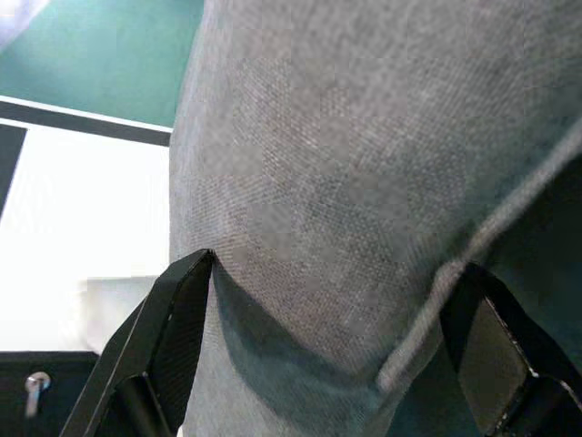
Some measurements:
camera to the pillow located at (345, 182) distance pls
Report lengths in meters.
0.072 meters.
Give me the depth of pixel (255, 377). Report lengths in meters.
0.110 meters.
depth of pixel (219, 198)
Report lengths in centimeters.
10.3 centimeters.
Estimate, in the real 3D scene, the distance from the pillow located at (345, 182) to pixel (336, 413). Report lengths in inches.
2.7 inches.
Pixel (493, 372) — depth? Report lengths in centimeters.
7.7 centimeters.
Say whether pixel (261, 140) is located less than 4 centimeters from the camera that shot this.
Nope.
